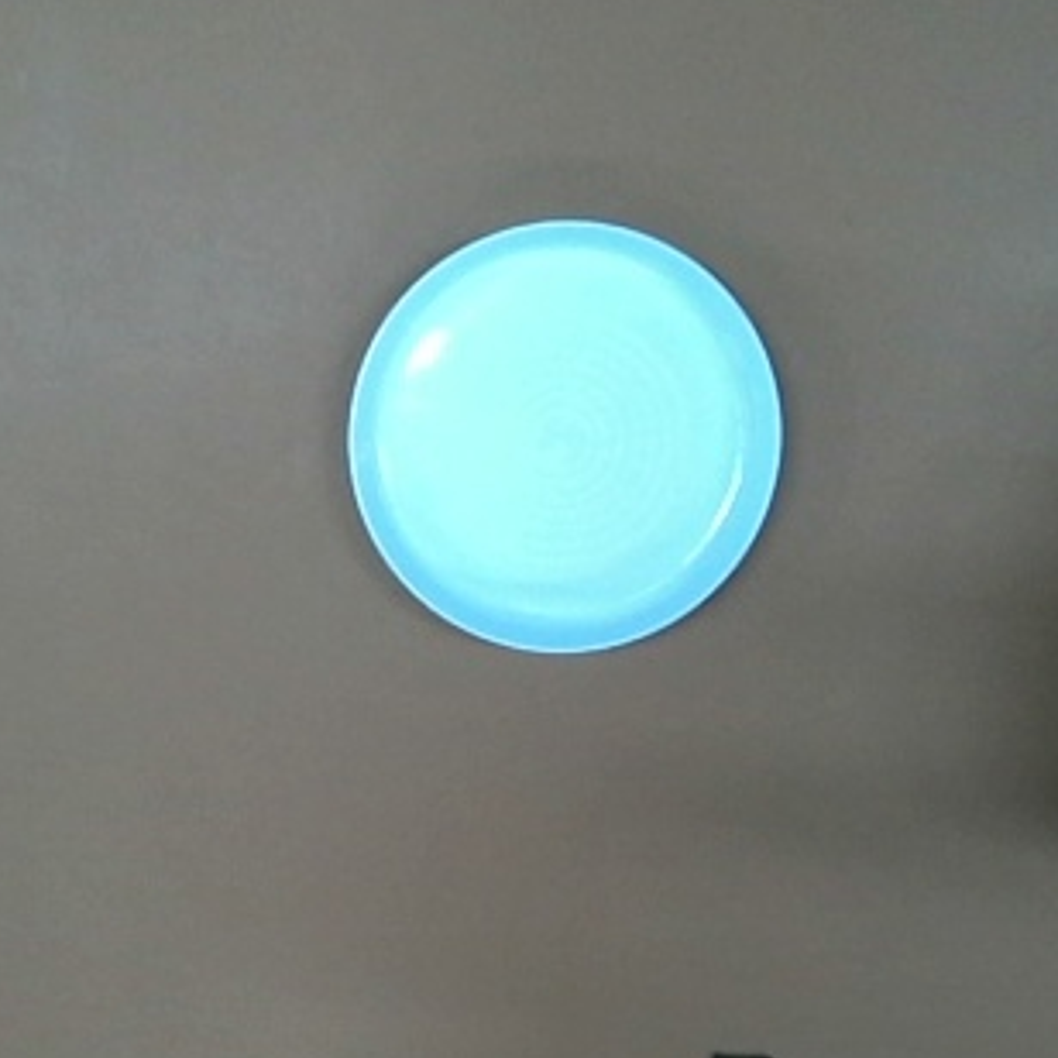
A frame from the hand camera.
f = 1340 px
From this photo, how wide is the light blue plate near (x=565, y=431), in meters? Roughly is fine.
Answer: 0.19 meters
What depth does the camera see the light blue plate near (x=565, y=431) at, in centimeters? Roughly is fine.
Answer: 59 centimeters
